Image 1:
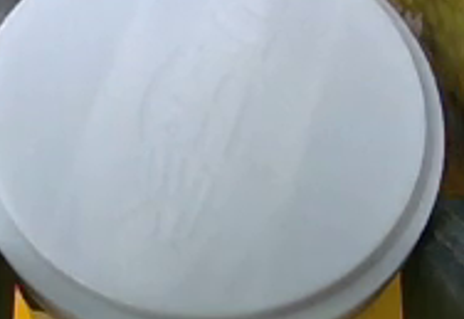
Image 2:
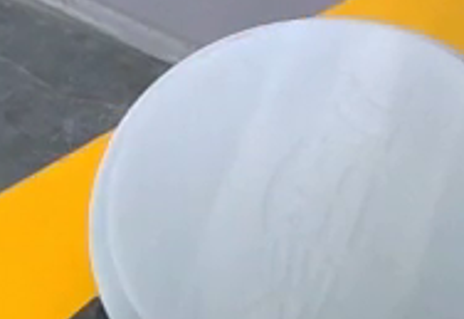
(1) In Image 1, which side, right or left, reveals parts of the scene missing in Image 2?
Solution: Right
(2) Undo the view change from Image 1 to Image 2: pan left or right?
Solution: Right
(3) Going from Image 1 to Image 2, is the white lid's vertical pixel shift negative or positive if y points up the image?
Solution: Negative
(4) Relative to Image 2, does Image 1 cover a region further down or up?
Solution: Down
